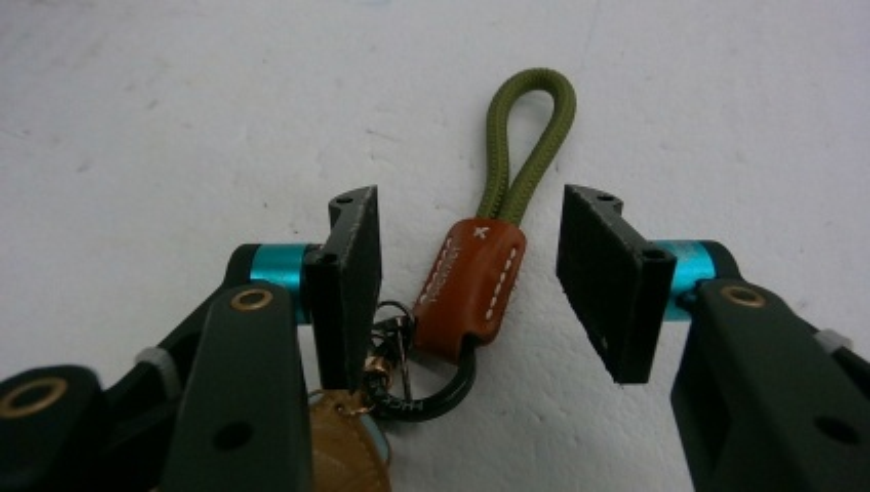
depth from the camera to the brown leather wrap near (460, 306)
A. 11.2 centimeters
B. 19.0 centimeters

A

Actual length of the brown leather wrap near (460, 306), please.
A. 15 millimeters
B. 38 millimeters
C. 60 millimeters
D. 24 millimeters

B

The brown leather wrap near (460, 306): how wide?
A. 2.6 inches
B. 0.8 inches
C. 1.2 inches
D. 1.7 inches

B

